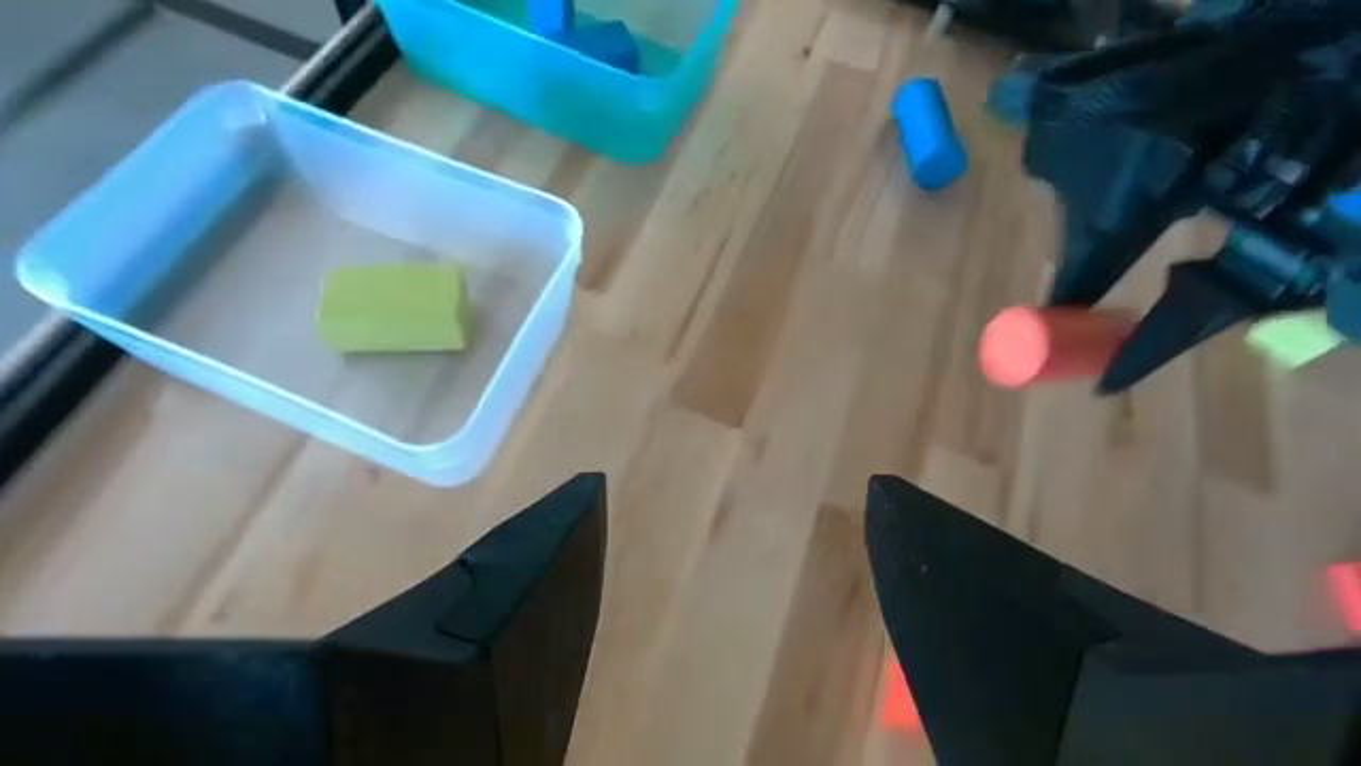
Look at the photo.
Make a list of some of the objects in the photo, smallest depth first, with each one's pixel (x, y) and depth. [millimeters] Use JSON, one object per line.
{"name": "green block", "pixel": [385, 307], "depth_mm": 309}
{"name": "clear plastic container", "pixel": [205, 254], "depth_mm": 332}
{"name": "teal plastic container", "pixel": [485, 52], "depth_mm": 372}
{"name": "blue block", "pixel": [936, 156], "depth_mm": 403}
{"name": "blue block", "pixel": [611, 43], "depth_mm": 408}

